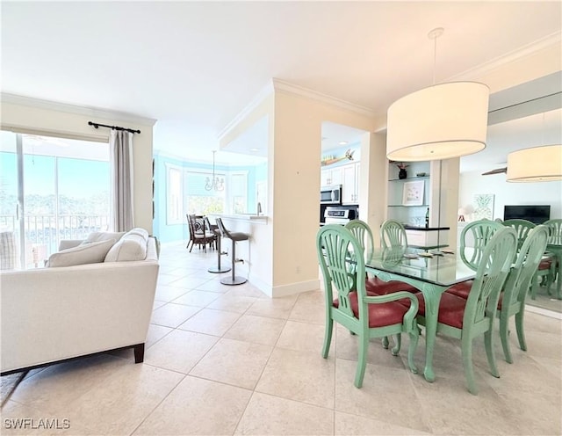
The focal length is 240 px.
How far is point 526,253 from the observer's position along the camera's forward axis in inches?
70.0

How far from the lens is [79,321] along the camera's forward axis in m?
1.57

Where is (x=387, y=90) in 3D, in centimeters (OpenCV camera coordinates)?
(141, -167, 316)

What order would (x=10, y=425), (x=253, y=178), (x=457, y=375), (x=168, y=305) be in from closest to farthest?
1. (x=10, y=425)
2. (x=457, y=375)
3. (x=168, y=305)
4. (x=253, y=178)

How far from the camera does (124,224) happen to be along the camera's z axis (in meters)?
4.04

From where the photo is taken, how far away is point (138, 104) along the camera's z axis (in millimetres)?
3621

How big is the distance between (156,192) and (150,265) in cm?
571

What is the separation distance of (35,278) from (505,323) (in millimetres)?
3187

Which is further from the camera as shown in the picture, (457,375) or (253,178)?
(253,178)

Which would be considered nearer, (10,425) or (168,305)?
(10,425)

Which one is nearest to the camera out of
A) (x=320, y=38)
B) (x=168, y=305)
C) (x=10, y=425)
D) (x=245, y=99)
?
(x=10, y=425)

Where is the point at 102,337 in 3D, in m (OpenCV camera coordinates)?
(-1.23, 0.83, 1.65)

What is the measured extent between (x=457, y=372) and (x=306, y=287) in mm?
1882

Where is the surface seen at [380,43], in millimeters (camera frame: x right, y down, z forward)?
(917, -1604, 2203)

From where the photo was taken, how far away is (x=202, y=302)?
290cm

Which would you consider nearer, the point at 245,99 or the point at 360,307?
the point at 360,307

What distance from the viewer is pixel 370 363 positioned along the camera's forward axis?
179cm

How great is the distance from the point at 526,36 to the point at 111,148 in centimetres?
532

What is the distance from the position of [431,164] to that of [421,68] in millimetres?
1506

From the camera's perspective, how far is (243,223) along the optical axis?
3.98m

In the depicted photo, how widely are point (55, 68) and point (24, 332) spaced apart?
280 centimetres

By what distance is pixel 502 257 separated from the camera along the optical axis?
1492 millimetres

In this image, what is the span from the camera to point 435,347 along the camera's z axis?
1997 mm
